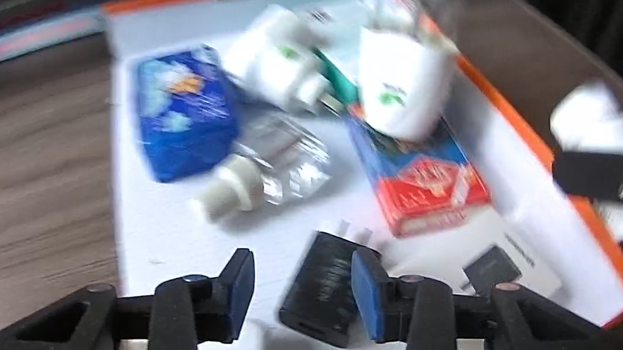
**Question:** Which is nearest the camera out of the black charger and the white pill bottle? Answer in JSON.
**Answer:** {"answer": "white pill bottle"}

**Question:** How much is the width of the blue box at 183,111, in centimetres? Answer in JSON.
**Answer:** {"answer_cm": 5.9}

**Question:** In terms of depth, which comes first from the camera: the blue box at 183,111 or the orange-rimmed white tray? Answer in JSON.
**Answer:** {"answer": "orange-rimmed white tray"}

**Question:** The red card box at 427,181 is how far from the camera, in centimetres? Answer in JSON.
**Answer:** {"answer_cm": 23.4}

